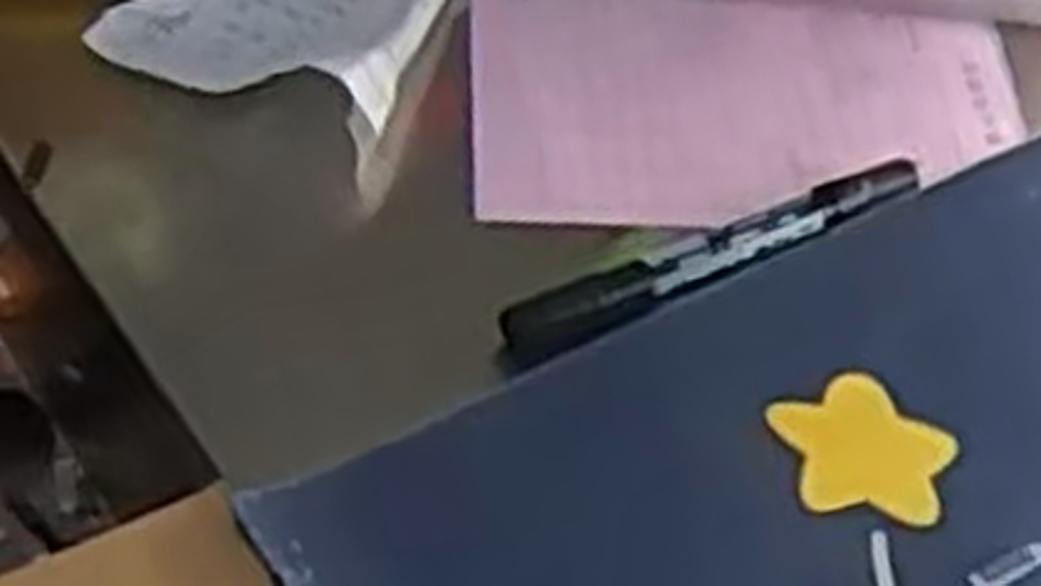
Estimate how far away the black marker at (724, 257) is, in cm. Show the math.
Opposite edges: (502, 344), (913, 162)
Physical size across the line of sight ~ 15.6 cm
Size in the image = sqrt((913 - 502)**2 + (344 - 162)**2) = 449 px
Focal length ~ 1920 px
Distance from the camera = focal length * physical size / size in the image = 1920 * 15.6 / 449 = 66.7 cm
